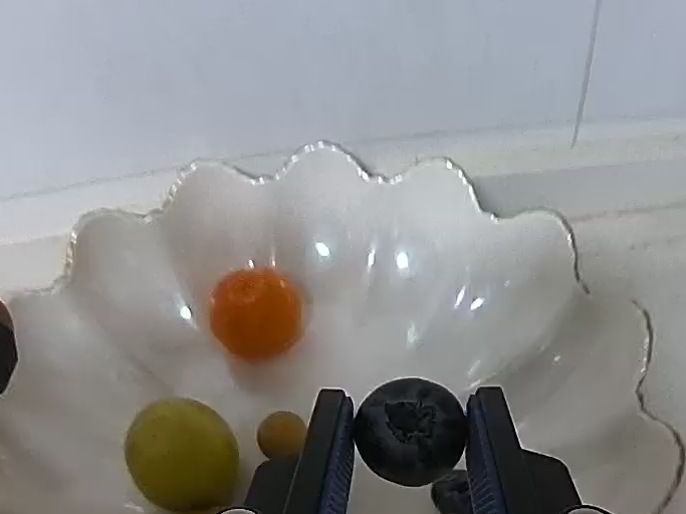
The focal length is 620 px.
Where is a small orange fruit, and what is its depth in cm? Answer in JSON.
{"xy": [255, 313], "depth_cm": 28.4}
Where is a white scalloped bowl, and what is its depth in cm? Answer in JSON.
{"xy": [501, 273], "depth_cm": 28.8}
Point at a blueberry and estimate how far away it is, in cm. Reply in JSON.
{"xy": [411, 431], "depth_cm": 11.6}
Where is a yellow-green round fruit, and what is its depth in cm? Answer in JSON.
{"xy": [182, 451], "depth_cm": 21.9}
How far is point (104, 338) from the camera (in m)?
0.276
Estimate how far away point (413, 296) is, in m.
0.309
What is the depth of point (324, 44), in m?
0.288
